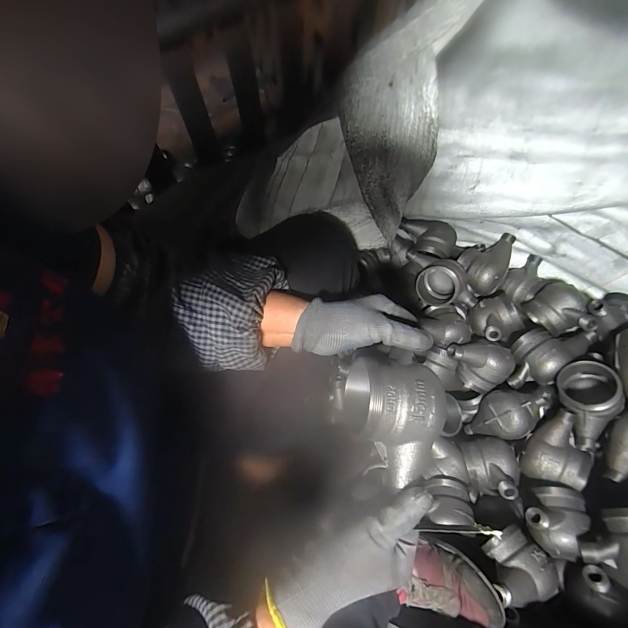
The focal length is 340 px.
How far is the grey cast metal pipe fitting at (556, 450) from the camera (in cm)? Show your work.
Endpoints: (563, 409), (543, 480)
True size ~ 11.9 cm
Apparent size = sqrt((563 - 543)**2 + (480 - 409)**2) = 74 px
Distance = focal length * true size / apparent size = 340 * 11.9 / 74 = 54.7 cm
